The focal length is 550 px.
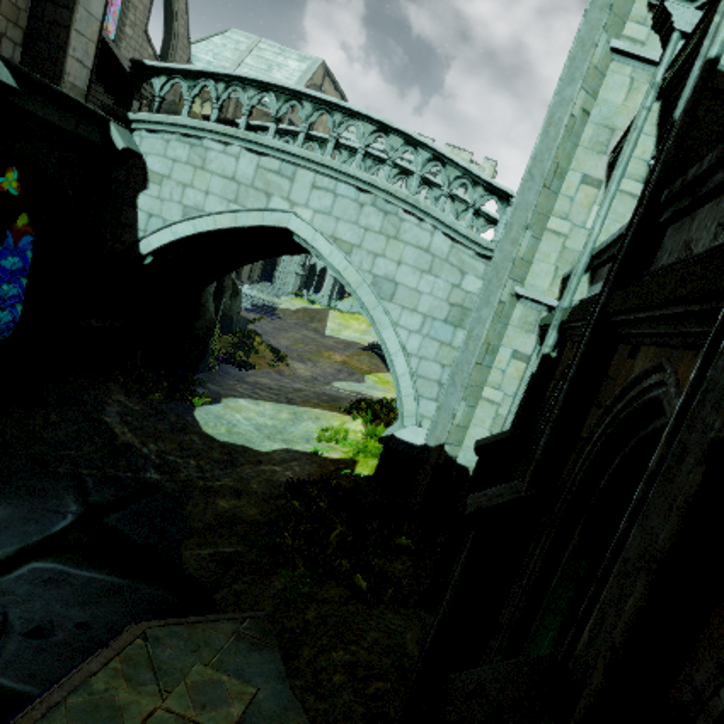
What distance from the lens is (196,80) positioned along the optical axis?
13206 millimetres

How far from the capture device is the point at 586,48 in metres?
10.6

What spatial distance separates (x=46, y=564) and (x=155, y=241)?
7859 mm

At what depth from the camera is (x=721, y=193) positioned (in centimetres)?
358

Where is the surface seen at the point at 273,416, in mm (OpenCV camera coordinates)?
(-2653, 1764, 17008)

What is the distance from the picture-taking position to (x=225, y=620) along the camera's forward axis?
279 inches

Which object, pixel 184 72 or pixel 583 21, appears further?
pixel 184 72

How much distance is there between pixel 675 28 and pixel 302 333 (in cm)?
3265

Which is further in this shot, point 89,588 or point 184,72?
point 184,72

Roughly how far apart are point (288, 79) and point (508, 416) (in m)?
48.2

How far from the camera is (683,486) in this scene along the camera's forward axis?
74.1 inches

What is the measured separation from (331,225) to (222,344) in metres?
14.4

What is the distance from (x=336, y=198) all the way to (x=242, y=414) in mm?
7169

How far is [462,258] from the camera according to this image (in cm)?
1181

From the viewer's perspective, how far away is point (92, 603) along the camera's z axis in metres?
7.20

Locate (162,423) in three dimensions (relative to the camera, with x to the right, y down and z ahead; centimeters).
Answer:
(-470, 155, 1347)

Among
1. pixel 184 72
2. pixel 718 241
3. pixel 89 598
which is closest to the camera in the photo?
pixel 718 241

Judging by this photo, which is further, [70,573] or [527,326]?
[527,326]

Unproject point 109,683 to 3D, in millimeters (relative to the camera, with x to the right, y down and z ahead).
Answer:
(-2629, 3393, 5606)

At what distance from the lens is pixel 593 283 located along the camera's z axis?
761 centimetres

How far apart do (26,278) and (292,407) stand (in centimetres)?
790

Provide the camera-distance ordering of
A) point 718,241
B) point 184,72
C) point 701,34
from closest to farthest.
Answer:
point 718,241 < point 701,34 < point 184,72

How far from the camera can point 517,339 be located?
447 inches
